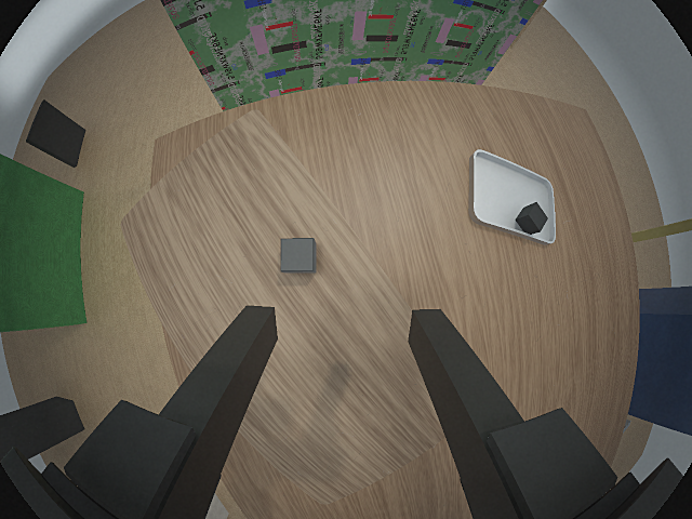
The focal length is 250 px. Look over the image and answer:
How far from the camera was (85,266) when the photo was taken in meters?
0.961

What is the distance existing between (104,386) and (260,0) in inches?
77.85

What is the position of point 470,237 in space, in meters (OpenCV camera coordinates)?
(0.136, -0.024, 0.248)

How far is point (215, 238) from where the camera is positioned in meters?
0.233

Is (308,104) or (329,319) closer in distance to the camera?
(329,319)

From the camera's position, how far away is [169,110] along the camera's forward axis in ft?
3.561

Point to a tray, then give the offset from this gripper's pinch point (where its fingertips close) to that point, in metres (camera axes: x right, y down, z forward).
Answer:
(508, 196), offset (0.199, -0.107, 0.144)

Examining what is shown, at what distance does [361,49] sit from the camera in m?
0.467

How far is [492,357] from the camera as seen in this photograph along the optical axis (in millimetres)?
236

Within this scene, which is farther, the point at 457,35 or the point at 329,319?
the point at 457,35

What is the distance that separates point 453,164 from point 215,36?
21.17 inches

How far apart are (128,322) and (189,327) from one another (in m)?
1.276

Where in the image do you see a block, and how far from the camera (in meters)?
(297, 255), 0.207 meters

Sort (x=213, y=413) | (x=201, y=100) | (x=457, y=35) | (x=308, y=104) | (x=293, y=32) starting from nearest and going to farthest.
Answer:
(x=213, y=413) → (x=308, y=104) → (x=293, y=32) → (x=457, y=35) → (x=201, y=100)

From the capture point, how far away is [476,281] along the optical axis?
243 millimetres

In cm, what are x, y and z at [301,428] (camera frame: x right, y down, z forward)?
(-4.7, 17.8, 21.8)

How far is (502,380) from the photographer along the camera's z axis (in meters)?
0.233

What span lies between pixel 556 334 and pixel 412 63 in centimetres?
72.1

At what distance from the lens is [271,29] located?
0.355m
